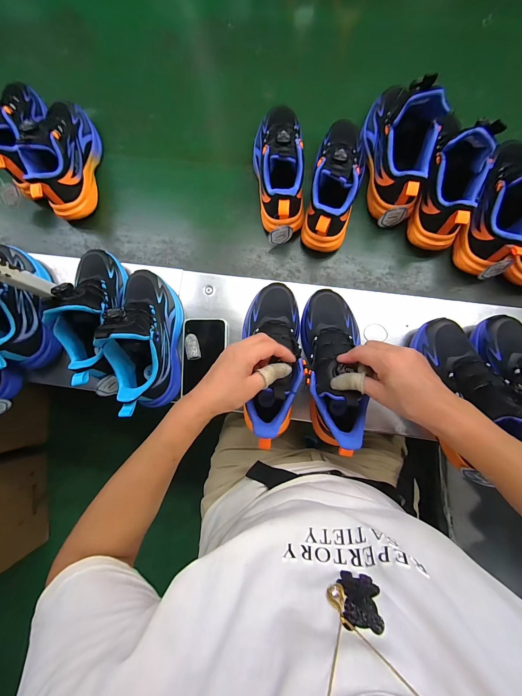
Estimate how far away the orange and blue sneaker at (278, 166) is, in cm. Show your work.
Edge pixels: (278, 105), (278, 245)
Actual span parallel to the image plane ~ 24.5 cm
Span in pixels = 245 - 105 = 140 px
Focal length ~ 280 px
Distance = focal length * actual span / span in pixels = 280 * 24.5 / 140 = 49.0 cm
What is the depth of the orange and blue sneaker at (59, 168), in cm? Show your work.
Edge pixels: (62, 101), (62, 219)
Actual span parallel to the image plane ~ 21.7 cm
Span in pixels = 219 - 101 = 118 px
Distance = focal length * actual span / span in pixels = 280 * 21.7 / 118 = 51.5 cm
